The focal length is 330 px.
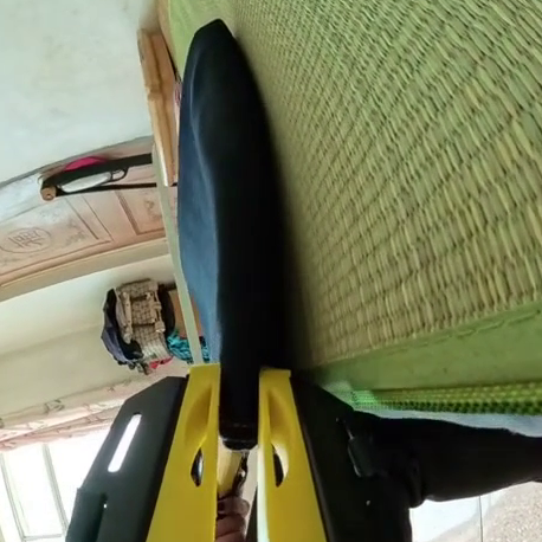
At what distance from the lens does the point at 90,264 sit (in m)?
2.508

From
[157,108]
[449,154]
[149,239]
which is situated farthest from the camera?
[149,239]

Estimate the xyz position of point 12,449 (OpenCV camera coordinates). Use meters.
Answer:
(-3.281, 1.992, 2.956)

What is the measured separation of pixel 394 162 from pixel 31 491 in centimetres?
505.8

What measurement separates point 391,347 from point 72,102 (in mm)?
1513

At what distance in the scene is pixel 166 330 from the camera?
280.5 cm

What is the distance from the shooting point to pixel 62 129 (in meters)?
1.263

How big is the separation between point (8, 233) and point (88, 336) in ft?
6.840

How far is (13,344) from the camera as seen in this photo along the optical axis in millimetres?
3200

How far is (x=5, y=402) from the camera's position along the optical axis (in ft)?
10.131

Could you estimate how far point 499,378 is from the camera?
70 millimetres

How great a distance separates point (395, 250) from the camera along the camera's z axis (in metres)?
0.116

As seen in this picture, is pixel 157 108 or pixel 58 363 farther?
pixel 58 363

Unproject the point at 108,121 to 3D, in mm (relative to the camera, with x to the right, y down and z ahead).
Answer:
(-673, -698, 1339)

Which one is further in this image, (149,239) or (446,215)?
(149,239)

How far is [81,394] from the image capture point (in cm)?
328.3

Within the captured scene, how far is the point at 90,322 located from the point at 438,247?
401.4 cm

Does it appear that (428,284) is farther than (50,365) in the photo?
No

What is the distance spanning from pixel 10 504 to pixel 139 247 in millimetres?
3959

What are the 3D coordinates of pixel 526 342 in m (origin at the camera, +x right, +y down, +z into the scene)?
(0.058, 0.011, 0.063)

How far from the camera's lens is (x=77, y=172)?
1497 mm

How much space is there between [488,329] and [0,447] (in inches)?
193.74

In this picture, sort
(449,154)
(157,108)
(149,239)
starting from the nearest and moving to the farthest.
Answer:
1. (449,154)
2. (157,108)
3. (149,239)
